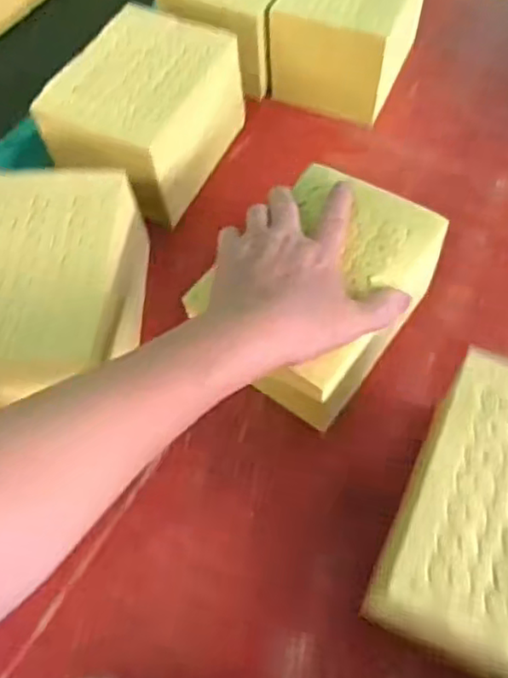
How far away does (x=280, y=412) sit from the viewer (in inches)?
20.05

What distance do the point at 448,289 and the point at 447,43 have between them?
0.366 metres

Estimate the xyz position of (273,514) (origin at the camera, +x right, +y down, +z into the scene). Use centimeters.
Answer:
(1.3, 12.5, 47.4)

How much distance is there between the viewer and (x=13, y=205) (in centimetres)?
47.2

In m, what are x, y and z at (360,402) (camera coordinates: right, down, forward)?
(0.083, 0.048, 0.509)

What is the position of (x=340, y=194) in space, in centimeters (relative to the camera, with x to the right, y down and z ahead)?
(6.5, -10.9, 48.1)

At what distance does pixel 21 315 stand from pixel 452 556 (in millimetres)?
302

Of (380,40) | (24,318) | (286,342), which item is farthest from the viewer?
(380,40)

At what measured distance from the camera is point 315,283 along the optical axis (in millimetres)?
411

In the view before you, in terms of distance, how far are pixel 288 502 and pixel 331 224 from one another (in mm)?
202

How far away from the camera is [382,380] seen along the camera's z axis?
516mm

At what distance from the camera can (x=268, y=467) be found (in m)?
0.489

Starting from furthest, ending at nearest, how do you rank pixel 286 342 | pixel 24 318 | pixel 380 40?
pixel 380 40
pixel 24 318
pixel 286 342

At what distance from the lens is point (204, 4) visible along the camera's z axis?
609 mm

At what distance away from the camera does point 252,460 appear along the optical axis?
0.490 metres

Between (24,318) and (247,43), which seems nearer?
(24,318)

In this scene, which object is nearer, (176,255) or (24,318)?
(24,318)

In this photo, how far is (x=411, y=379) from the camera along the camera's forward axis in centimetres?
51.4

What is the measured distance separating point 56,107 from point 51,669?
1.375 feet

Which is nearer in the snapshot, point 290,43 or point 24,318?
point 24,318

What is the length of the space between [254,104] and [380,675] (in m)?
0.525

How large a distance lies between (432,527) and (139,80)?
1.396ft

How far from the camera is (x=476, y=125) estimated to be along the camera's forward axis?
67.4cm
